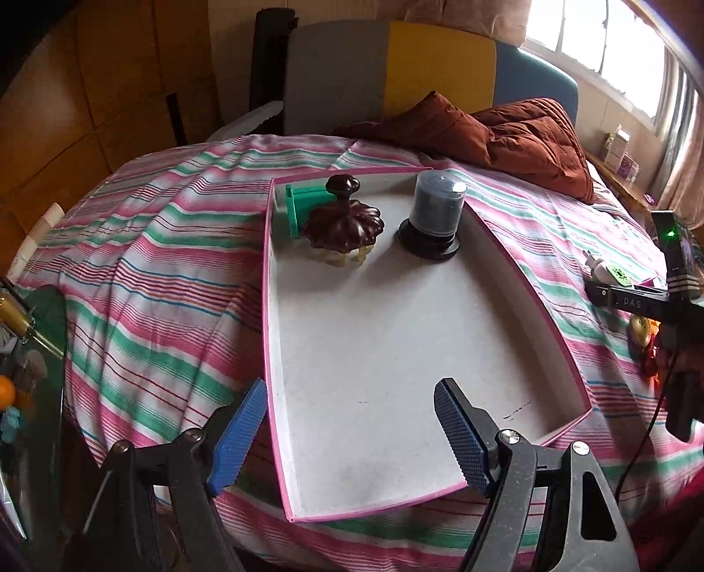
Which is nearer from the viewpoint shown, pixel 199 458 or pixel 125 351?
pixel 199 458

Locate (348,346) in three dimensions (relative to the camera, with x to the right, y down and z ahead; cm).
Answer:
(-0.1, 2.5, 17.6)

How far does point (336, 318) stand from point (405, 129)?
35.3 centimetres

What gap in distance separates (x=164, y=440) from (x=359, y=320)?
16.0 centimetres

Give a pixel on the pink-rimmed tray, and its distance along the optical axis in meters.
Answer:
(269, 281), 0.182 meters

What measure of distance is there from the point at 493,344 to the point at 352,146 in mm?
361

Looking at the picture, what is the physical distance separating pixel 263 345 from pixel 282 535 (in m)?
0.112

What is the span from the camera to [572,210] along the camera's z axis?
33.9 cm

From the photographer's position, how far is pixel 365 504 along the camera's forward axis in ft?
0.381

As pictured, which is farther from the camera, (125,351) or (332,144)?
(332,144)

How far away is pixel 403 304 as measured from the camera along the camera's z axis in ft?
0.642

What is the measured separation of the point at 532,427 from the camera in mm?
136

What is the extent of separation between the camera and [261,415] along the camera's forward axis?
0.347 feet

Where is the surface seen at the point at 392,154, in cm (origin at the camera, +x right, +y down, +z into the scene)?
(6.7, -24.1, 37.4)

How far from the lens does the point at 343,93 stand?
727 mm

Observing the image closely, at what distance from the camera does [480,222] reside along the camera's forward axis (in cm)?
21.9

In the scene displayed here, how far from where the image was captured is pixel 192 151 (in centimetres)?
44.1

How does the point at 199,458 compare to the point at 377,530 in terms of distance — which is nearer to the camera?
the point at 199,458
